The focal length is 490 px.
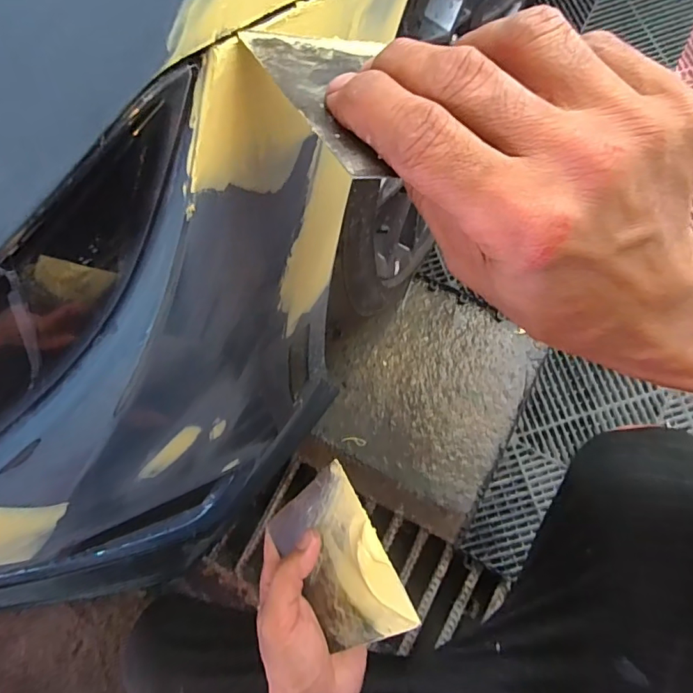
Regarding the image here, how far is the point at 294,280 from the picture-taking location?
13.14 inches

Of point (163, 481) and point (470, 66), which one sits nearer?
point (470, 66)

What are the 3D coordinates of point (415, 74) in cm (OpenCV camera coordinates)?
(2.2, -8.8, 15.6)

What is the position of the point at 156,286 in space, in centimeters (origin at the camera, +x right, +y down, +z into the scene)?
(-9.3, -2.9, 24.1)

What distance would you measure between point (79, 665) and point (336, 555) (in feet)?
2.438

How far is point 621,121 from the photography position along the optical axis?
14.2 centimetres

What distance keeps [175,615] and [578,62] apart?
0.656 m

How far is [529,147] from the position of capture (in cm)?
14.3

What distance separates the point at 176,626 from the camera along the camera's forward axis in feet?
1.909

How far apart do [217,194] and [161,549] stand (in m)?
0.547

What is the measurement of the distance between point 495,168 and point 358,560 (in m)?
0.297

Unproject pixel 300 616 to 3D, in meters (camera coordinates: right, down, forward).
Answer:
(-0.033, 0.192, 0.351)

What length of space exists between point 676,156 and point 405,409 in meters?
0.728

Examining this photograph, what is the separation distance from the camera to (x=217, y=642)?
22.69 inches

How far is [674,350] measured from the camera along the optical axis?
183 mm

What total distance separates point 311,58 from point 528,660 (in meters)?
0.481

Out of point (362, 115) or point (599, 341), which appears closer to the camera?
point (362, 115)

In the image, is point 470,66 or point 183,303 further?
point 183,303

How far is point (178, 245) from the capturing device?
0.232m

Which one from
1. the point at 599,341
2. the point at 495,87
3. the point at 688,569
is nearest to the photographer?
the point at 495,87

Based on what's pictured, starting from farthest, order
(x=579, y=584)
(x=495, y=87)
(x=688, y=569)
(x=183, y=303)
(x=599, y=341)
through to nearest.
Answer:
(x=579, y=584) > (x=688, y=569) > (x=183, y=303) > (x=599, y=341) > (x=495, y=87)

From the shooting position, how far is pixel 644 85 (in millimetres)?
153

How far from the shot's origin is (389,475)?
841 millimetres
